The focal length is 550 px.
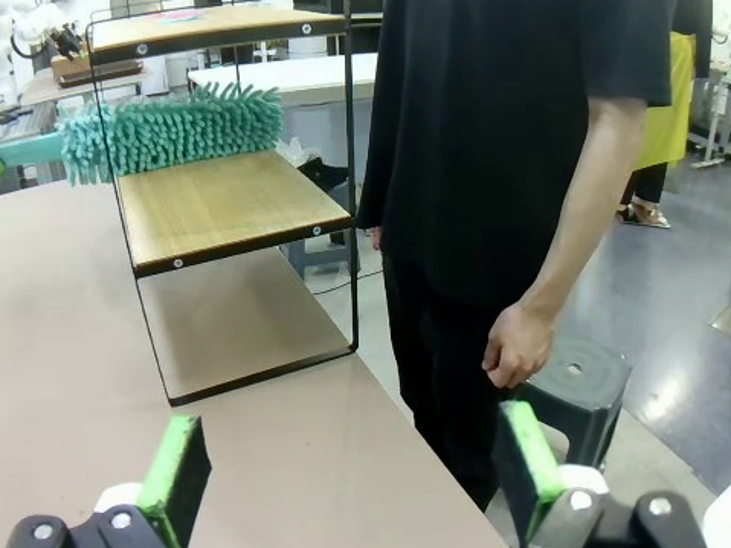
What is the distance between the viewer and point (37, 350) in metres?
0.58

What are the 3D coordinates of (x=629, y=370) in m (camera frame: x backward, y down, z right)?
(-1.195, 0.229, 0.630)

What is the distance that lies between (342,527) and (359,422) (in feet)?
0.39

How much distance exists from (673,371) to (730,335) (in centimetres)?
41.8

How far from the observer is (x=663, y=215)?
2.83 meters

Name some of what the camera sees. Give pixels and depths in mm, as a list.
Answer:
- dark stool (574,380): 1168 mm
- duster (170,128): 640 mm

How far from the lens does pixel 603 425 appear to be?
111.1 cm

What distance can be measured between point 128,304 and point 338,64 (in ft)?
6.03

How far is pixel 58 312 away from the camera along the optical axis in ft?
2.12

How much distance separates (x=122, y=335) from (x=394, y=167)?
42.7 cm

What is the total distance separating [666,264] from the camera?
7.807 ft

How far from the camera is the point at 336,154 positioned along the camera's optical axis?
3.02 m

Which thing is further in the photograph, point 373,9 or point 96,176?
point 373,9

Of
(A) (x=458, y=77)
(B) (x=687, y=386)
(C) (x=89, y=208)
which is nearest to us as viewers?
(A) (x=458, y=77)

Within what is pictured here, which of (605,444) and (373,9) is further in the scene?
(373,9)

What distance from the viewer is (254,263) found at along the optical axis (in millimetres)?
759

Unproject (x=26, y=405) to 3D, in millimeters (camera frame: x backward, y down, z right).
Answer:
(-498, 143, -360)

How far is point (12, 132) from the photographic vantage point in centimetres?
203.6
